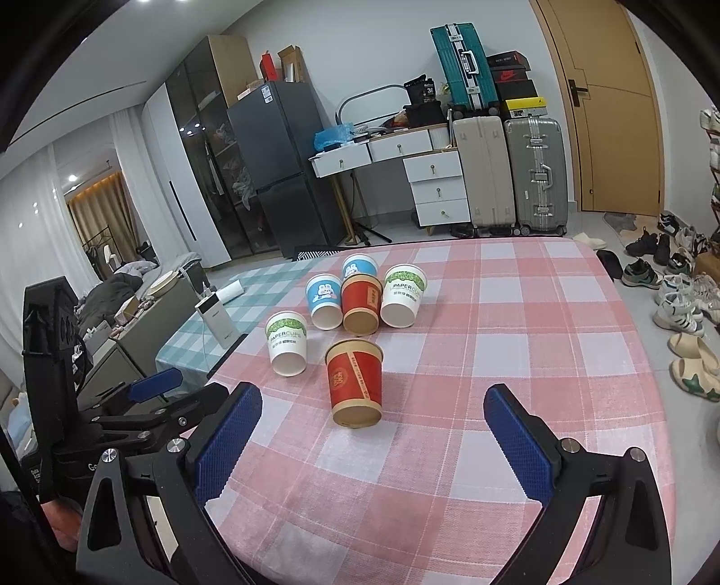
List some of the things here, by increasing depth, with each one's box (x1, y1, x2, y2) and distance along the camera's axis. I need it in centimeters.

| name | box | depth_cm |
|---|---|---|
| red paper cup | [325, 339, 383, 428] | 28.8 |
| white green paper cup | [265, 311, 307, 377] | 39.8 |
| white green paper cup | [380, 264, 428, 328] | 41.5 |
| red paper cup | [341, 274, 382, 336] | 42.9 |
| blue paper cup | [306, 274, 343, 330] | 46.9 |
| blue paper cup | [342, 254, 378, 281] | 51.4 |
| gray suitcase | [504, 117, 568, 235] | 116.6 |
| gray suitcase | [453, 117, 516, 228] | 129.8 |
| white drawer cabinet | [369, 130, 432, 162] | 149.3 |
| black refrigerator | [227, 81, 346, 258] | 158.5 |
| white drawer cabinet | [411, 177, 467, 205] | 160.2 |
| white drawer cabinet | [311, 144, 372, 177] | 160.3 |
| white drawer cabinet | [416, 199, 470, 226] | 165.7 |

